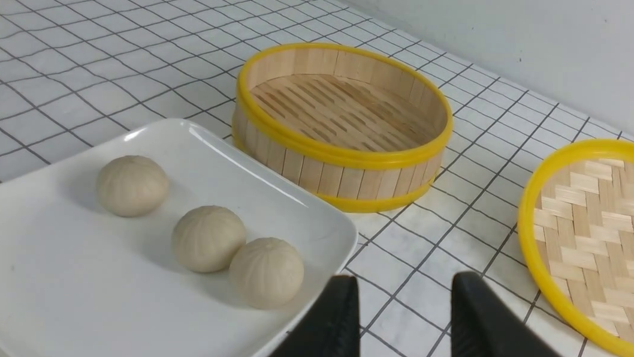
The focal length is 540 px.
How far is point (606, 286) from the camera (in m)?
0.474
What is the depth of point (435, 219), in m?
0.522
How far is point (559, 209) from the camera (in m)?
0.506
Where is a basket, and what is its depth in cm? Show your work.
Pixel: (343, 122)
Opposite edges: (245, 64), (436, 174)
Span in pixels = sqrt((436 - 245)**2 + (174 - 64)**2) = 220 px
True span ~ 22.4 cm
Depth = focal length * true span / span in pixels = 540 * 22.4 / 220 = 55.0 cm
